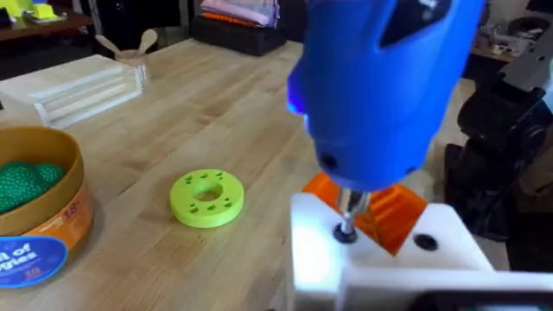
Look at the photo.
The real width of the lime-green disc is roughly nine centimetres.
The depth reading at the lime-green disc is forty-one centimetres.
